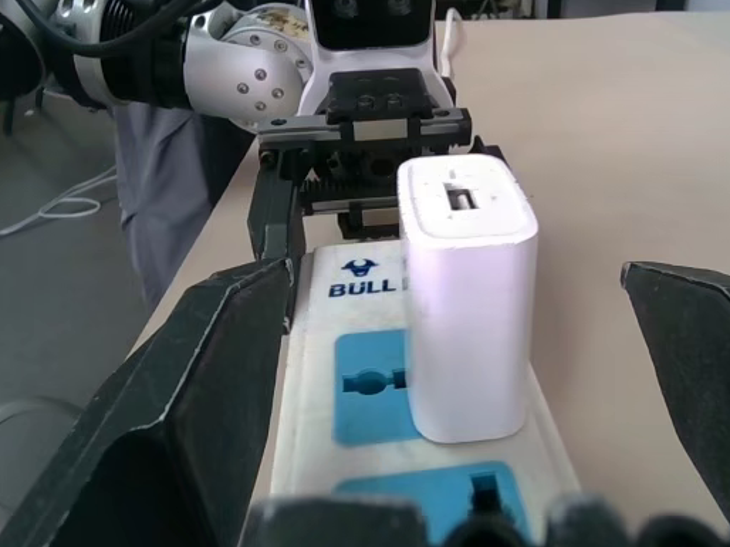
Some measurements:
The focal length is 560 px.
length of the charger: 5.8 cm
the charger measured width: 2.2 cm
